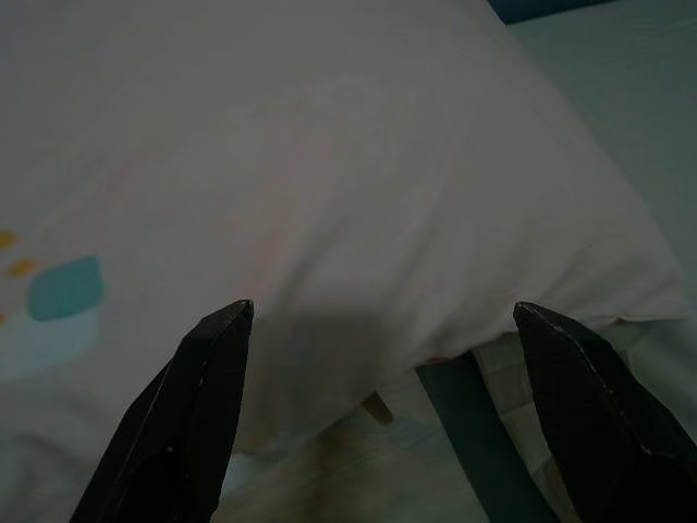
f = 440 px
(1) Along the viewing direction, how far away is the surface at (248, 60) (inches)?
Solution: Looks like 8 in.
(2) Along the viewing direction, how far away is the surface at (567, 393) (inches)?
Solution: Looks like 3 in.
(3) Along the viewing direction, how far away is the surface at (569, 340) (inches)?
Solution: Looks like 3 in.
(4) Along the viewing direction, how far away is the surface at (394, 357) (inches)?
Solution: Looks like 7 in.
(5) Along the viewing direction, how far away is the surface at (285, 112) (inches)?
Solution: Looks like 8 in.
(6) Along the viewing direction, how far away is the surface at (408, 400) (inches)?
Solution: Looks like 31 in.
(7) what depth is the surface at (245, 243) at
[inches]
Solution: The depth is 6 in.
